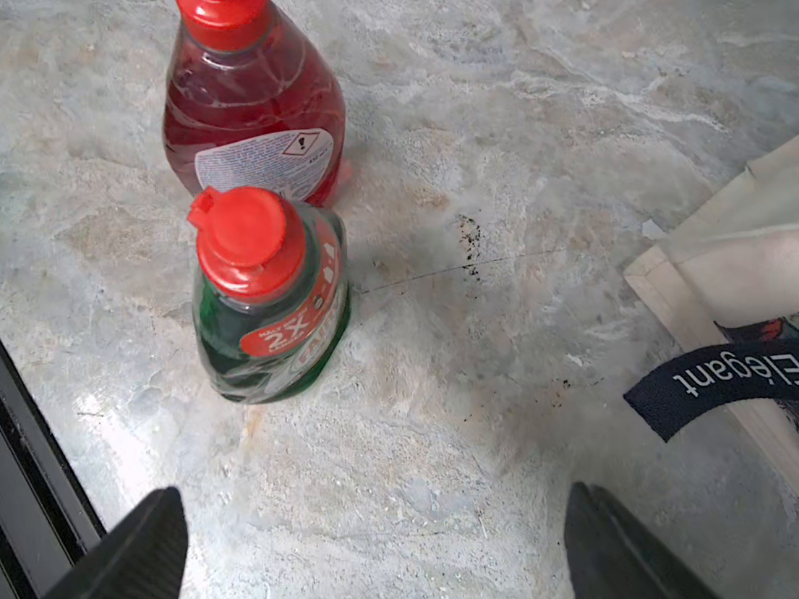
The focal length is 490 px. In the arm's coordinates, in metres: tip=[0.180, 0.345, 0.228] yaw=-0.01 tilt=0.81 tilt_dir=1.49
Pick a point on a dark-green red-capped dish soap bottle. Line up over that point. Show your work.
Dark-green red-capped dish soap bottle: at (269, 278)
Spot straight below the gripper: (339, 454)
Gap right in the image ≈ -0.026 m
Gap up in the image ≈ 0.051 m
Image right, in the arm's axes = (cos(yaw), sin(yaw)) = (cos(-0.01), sin(-0.01)) = (1.000, -0.010)
Image up, in the arm's axes = (-sin(yaw), cos(yaw)) = (0.010, 1.000)
Move = gap right · image right + gap up · image up = -0.026 · (1.000, -0.010) + 0.051 · (0.010, 1.000) = (-0.025, 0.051) m
New position = tip + move = (0.180, 0.345) + (-0.025, 0.051) = (0.155, 0.396) m
Distance to move = √((-0.025)² + 0.051²) = 0.057 m
Lined up before the move (within 0.02 m)? 0.057 ≥ 0.02, so no
